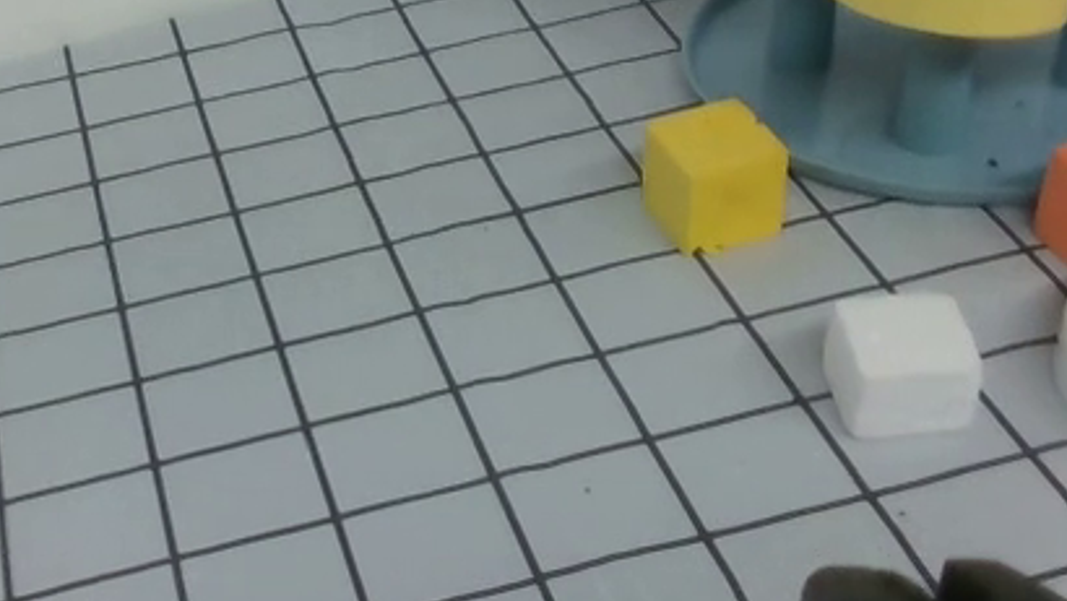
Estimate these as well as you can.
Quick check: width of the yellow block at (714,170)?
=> approximately 5.0 centimetres
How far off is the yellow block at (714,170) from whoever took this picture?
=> approximately 52.4 centimetres
